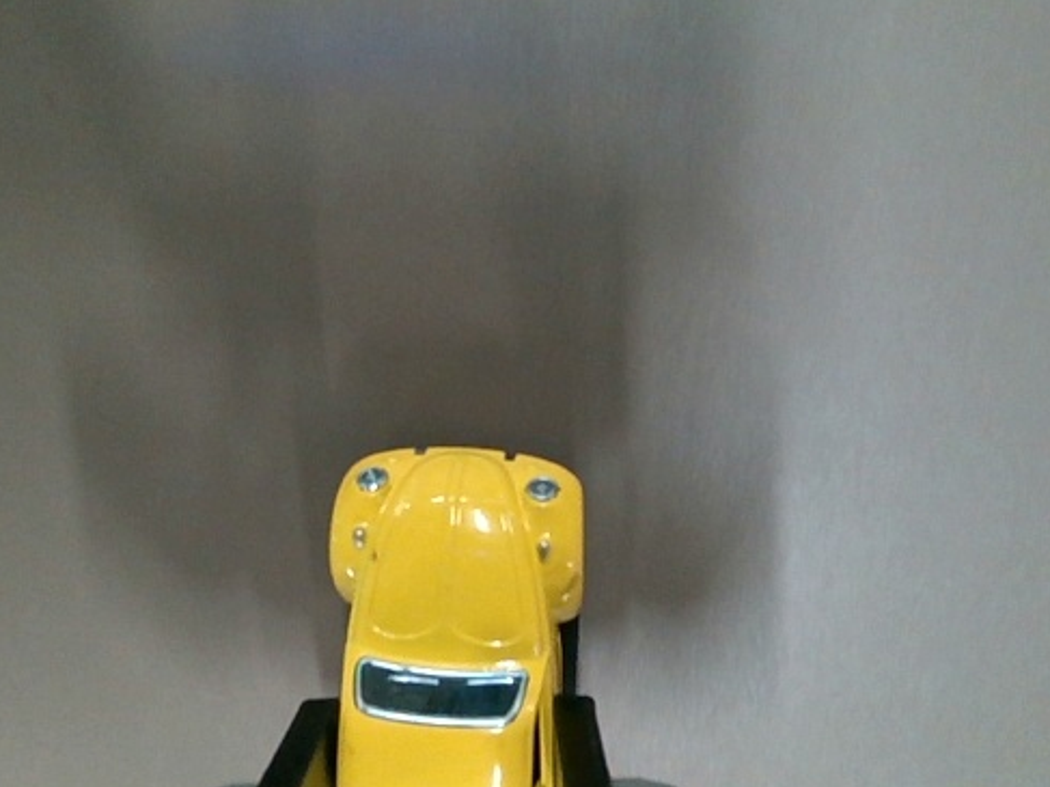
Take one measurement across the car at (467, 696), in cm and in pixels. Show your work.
Actual size: about 3.5 cm
Edge pixels: (341, 696), (553, 696)
Size in pixels = 553 - 341 = 212 px
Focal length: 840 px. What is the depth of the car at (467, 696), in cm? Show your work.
Depth = focal length * actual size / size in pixels = 840 * 3.5 / 212 = 13.9 cm
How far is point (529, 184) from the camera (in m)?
0.154
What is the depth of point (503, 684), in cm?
13.4
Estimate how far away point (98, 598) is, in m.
0.176
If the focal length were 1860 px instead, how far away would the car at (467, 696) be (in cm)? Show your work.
Depth = focal length * actual size / size in pixels = 1860 * 3.5 / 212 = 30.7 cm
